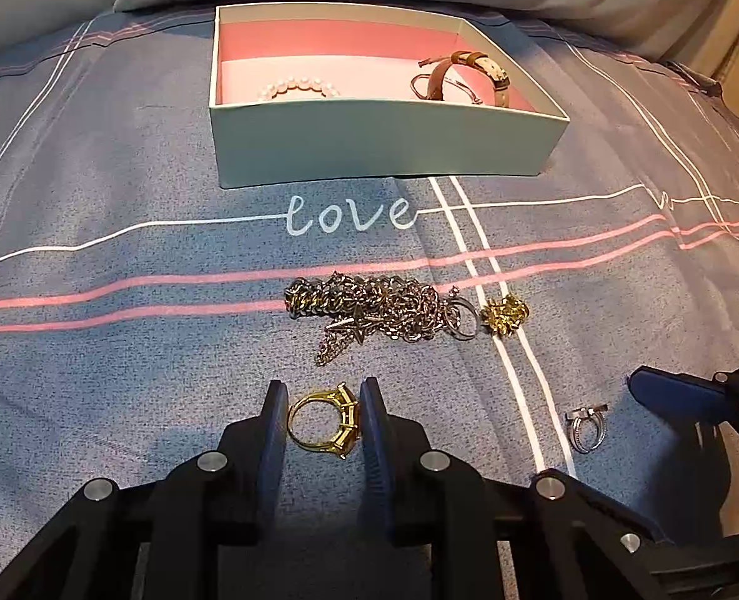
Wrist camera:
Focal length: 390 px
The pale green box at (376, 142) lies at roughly 7 in from the camera.
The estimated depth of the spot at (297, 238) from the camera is 6 in.
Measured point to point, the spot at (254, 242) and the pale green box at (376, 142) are 3 in apart.
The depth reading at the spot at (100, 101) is 8 in.
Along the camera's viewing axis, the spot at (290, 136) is 6 in out.
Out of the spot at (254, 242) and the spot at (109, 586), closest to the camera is the spot at (109, 586).
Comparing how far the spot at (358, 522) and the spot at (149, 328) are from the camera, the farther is the spot at (149, 328).
